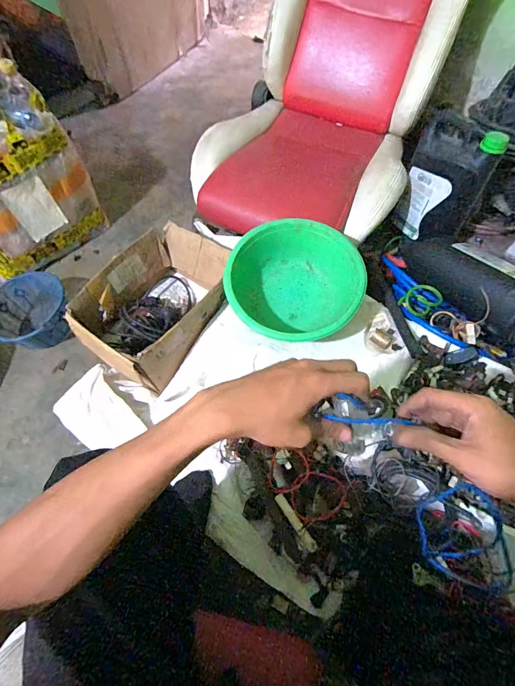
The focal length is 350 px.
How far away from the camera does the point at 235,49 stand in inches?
63.02

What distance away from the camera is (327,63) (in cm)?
95.8

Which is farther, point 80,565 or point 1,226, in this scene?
point 1,226

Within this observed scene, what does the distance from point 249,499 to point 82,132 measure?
4.706ft

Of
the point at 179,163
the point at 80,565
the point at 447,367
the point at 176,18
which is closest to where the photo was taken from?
the point at 80,565

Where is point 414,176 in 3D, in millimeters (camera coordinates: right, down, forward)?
(390, -413, 880)

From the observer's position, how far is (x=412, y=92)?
89.7 centimetres

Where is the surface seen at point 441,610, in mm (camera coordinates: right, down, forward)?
(302, 438, 579)

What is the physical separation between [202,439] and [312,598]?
1.817 ft

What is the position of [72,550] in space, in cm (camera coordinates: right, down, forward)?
(-13.4, 15.1, 25.7)

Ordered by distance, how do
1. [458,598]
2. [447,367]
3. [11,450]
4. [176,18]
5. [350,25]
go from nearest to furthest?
[458,598] < [447,367] < [11,450] < [350,25] < [176,18]

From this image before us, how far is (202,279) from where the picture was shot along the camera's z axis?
84.8cm

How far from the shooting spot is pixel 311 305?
793 millimetres

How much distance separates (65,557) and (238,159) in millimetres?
884

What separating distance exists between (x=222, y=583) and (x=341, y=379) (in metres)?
0.59

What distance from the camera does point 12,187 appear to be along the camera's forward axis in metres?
0.80

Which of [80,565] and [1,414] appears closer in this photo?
[80,565]

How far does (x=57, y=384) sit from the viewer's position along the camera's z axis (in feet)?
2.81

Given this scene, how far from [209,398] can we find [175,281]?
0.66 metres

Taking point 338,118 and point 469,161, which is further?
point 338,118

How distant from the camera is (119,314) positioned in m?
0.81

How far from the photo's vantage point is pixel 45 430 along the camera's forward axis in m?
0.79

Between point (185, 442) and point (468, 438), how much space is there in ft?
0.75
